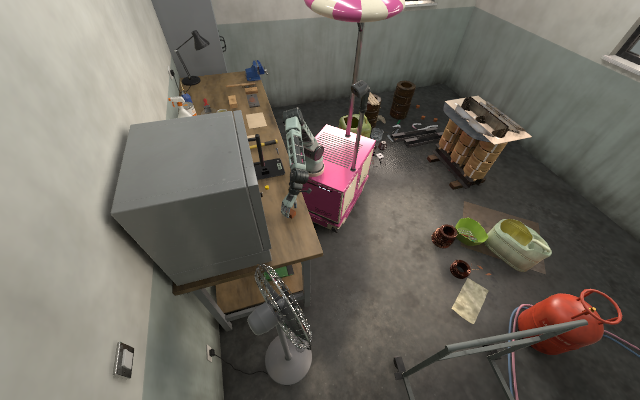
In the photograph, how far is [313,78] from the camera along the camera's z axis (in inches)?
150.45

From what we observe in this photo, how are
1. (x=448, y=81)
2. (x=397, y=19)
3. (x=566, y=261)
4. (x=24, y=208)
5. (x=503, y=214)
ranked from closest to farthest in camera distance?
(x=24, y=208)
(x=566, y=261)
(x=503, y=214)
(x=397, y=19)
(x=448, y=81)

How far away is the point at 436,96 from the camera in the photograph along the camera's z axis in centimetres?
430.5

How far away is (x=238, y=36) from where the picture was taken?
3163 mm

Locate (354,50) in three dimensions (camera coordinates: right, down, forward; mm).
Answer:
(471, -2042, 3702)

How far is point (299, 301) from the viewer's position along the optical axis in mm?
2160

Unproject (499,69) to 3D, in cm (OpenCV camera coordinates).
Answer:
(238.6, -173.4, 360.3)

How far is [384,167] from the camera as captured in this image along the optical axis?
10.503ft

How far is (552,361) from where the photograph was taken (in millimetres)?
1936

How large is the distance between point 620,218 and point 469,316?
2.067 meters

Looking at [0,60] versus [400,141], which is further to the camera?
[400,141]

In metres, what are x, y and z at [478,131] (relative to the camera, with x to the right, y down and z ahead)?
(1.483, -0.641, 2.536)

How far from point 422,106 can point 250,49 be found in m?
2.561

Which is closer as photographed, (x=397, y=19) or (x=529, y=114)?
(x=529, y=114)

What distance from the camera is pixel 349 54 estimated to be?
372.2 cm

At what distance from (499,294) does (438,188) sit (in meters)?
1.199

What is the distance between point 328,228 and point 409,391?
1348mm

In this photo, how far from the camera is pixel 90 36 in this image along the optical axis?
1.045 metres

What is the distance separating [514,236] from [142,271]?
2.890m

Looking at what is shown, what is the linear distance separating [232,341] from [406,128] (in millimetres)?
3231

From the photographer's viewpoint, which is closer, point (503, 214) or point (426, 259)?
point (426, 259)

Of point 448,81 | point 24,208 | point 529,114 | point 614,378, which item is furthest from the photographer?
point 448,81

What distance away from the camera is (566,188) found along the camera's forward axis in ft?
10.044
